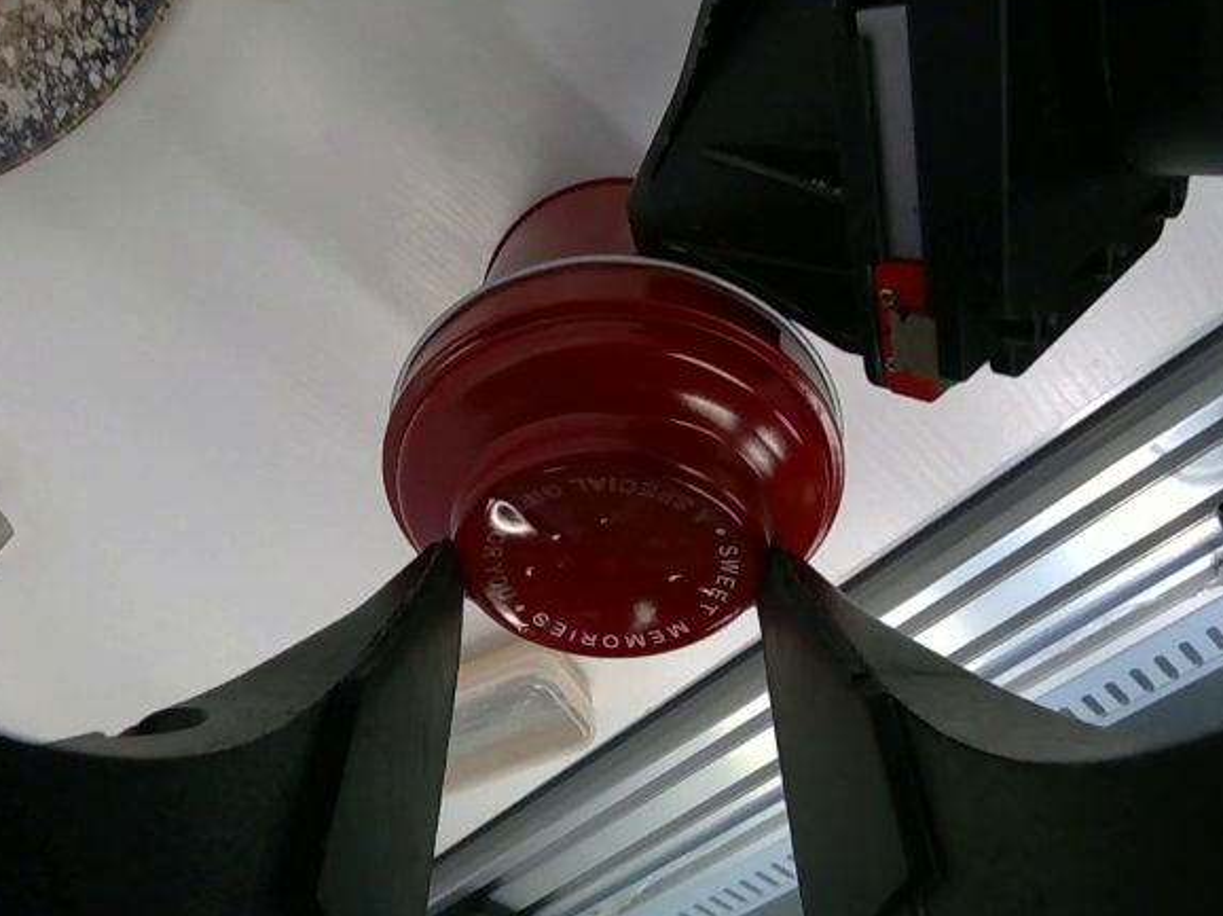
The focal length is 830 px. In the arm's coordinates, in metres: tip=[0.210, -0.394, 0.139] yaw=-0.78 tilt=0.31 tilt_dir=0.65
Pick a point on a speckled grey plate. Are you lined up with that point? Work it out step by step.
Speckled grey plate: at (81, 7)
Where the gripper would land: (621, 560)
Offset right in the picture ~ -0.128 m
Offset up in the picture ~ 0.082 m
Picture right, in the arm's axes = (cos(yaw), sin(yaw)) = (cos(-0.78), sin(-0.78)) = (0.711, -0.703)
Picture up, in the arm's axes = (-sin(yaw), cos(yaw)) = (0.703, 0.711)
Move = offset right * picture right + offset up * picture up = -0.128 * (0.711, -0.703) + 0.082 * (0.703, 0.711) = (-0.033, 0.148) m
Target = tip + move = (0.210, -0.394) + (-0.033, 0.148) = (0.177, -0.246) m
Distance to move = sqrt((-0.033)**2 + 0.148**2) = 0.152 m
Lined up (within 0.02 m)? 0.152 >= 0.02, so no
